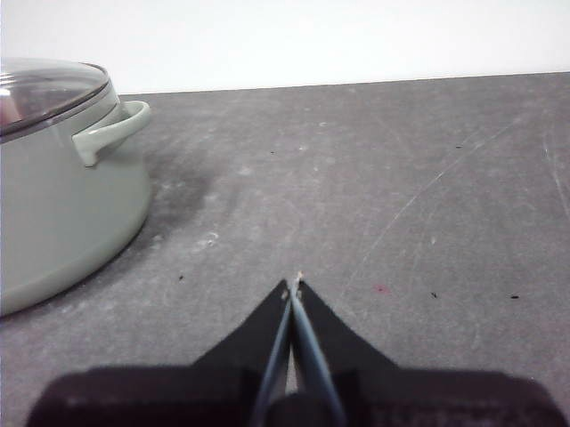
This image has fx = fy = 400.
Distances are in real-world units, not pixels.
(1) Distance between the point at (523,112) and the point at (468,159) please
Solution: 16.8 centimetres
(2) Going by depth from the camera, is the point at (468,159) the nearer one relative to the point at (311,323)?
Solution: no
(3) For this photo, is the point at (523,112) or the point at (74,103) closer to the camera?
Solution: the point at (74,103)
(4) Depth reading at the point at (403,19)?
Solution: 67.7 centimetres
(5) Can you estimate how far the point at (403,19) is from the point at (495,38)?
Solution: 15.4 centimetres
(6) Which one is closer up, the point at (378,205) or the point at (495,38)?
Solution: the point at (378,205)
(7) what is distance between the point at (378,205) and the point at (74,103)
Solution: 26.9 centimetres
